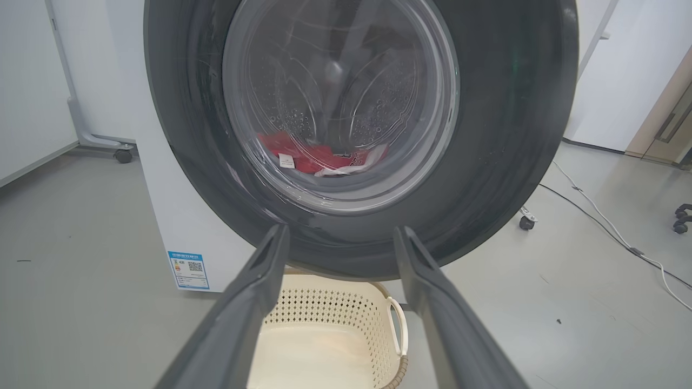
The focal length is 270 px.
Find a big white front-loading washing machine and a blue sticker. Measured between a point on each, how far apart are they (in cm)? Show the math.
Big white front-loading washing machine: pixel (344, 119), depth ≈ 39.8 cm
Blue sticker: pixel (186, 262), depth ≈ 46.4 cm
Gap in the image plane ≈ 36.7 cm
Depth gap = 46.4 - 39.8 = 6.6 cm
Total distance = √(gap in the image plane² + depth gap²) = √(36.7² + 6.6²) = 37.3 cm
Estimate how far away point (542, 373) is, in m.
0.511
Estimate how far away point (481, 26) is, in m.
0.279
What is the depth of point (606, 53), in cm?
181.0
